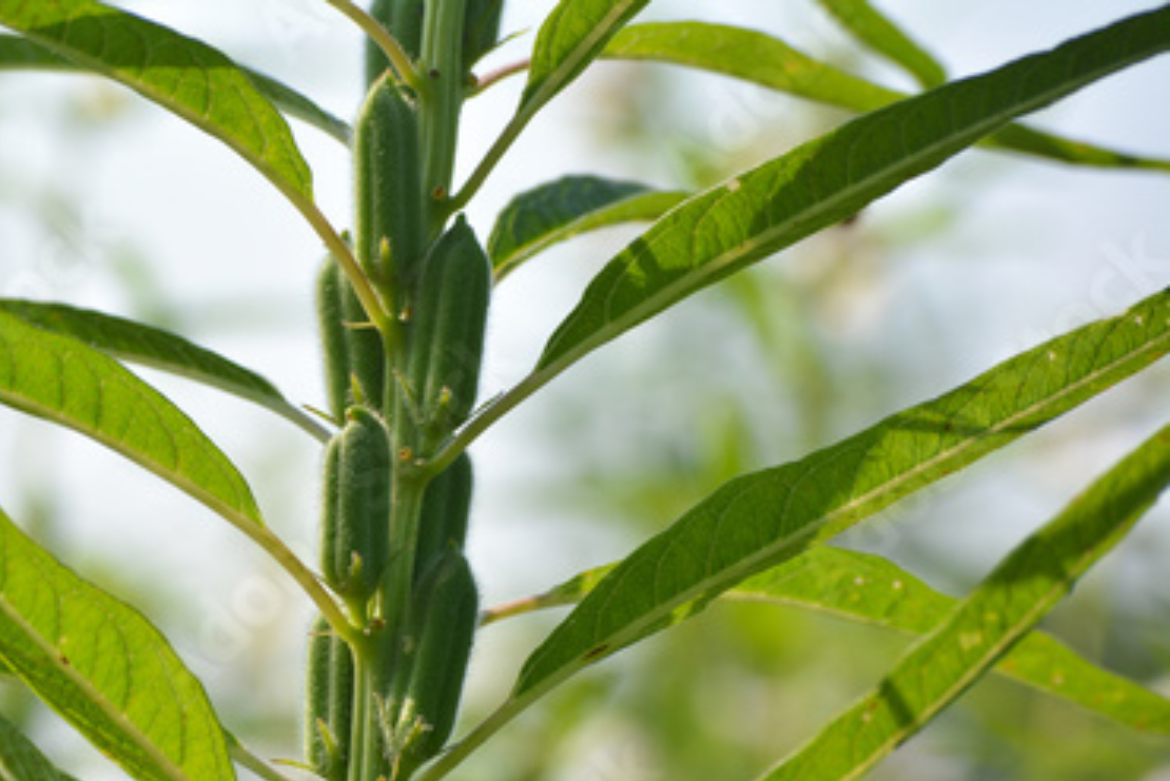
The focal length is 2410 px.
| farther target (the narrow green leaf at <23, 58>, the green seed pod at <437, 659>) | narrow green leaf |
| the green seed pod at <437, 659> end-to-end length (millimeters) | 26 |
